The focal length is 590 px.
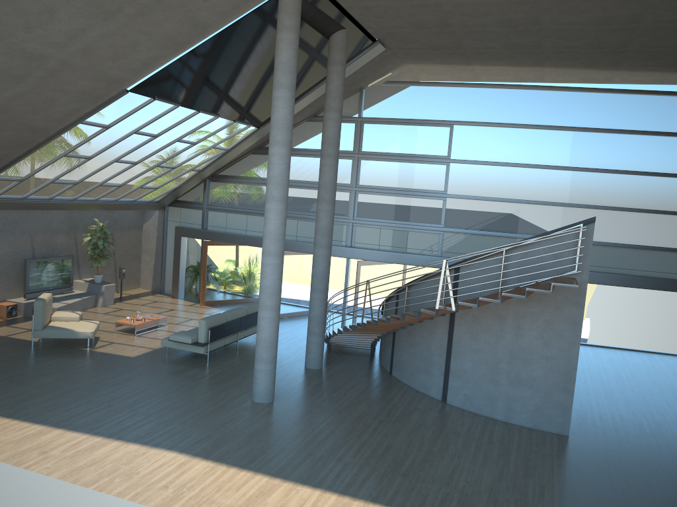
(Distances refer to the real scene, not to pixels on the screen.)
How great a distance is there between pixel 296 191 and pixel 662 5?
981 centimetres

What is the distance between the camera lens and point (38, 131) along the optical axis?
10.8m

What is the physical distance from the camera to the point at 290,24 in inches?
373

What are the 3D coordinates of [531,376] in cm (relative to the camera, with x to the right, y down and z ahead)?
(325, 207, 984)

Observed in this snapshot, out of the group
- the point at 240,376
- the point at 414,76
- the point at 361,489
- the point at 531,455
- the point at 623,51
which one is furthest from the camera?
the point at 414,76

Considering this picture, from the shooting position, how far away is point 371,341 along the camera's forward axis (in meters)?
13.3

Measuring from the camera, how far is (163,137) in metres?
13.4

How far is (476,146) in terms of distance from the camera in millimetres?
14887

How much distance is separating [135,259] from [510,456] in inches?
567

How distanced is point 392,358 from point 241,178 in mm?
7793

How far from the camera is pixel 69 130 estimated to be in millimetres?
11094

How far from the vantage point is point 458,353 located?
34.8 feet

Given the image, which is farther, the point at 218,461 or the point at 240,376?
the point at 240,376

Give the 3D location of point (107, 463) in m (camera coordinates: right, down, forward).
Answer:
(-2.98, 2.70, 7.55)

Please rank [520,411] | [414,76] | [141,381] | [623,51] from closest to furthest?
[520,411]
[141,381]
[623,51]
[414,76]

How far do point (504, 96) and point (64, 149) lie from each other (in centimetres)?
1027

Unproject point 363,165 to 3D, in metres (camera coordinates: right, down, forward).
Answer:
(0.68, -2.37, 15.76)

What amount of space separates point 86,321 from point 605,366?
1229cm

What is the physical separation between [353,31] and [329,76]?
1.07 metres

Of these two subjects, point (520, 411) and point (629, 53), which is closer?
point (520, 411)

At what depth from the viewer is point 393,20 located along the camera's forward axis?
11.4 m

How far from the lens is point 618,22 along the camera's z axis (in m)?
10.5

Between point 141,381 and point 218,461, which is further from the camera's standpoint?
point 141,381
